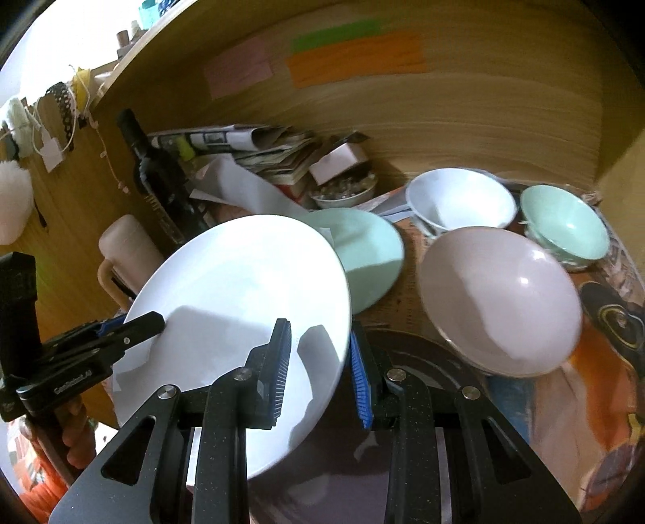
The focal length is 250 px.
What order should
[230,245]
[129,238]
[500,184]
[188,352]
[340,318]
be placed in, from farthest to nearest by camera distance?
[129,238]
[500,184]
[230,245]
[188,352]
[340,318]

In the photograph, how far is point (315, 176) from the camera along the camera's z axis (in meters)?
0.354

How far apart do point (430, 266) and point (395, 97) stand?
264 mm

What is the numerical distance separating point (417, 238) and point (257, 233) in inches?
8.23

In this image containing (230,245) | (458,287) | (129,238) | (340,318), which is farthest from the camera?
(129,238)

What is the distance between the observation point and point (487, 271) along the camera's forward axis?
0.681 ft

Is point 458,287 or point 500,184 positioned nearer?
point 458,287

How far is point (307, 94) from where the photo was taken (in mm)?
330

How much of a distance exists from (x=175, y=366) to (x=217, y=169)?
0.277 m

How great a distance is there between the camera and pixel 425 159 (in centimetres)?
34.2

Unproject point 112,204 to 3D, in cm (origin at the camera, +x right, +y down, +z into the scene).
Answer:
(-34.5, -10.4, 30.2)

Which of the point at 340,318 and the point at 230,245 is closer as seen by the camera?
the point at 340,318

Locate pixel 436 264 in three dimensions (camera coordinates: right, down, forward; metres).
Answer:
(0.107, -0.002, 0.204)

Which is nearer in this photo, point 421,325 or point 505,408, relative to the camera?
point 505,408

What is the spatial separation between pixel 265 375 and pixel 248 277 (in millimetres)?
102

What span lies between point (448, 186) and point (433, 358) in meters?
0.255

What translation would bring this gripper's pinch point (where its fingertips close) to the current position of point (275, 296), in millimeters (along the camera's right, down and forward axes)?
(-27, -18, 22)

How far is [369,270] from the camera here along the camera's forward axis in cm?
27.7

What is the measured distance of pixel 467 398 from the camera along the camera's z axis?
0.198 ft

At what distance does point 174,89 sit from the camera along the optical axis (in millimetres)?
357

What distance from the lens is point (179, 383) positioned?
0.450 ft

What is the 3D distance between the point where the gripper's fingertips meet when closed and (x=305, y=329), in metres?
0.009

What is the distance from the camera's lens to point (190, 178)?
0.304 metres

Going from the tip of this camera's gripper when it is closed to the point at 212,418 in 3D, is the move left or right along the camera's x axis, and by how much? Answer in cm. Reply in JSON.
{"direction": "left", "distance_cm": 3.0}

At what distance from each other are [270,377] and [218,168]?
32.7 centimetres

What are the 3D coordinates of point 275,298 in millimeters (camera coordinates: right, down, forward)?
(-26, 20, 151)

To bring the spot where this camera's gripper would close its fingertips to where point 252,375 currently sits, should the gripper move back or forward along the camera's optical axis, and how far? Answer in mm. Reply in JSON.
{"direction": "back", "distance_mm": 52}
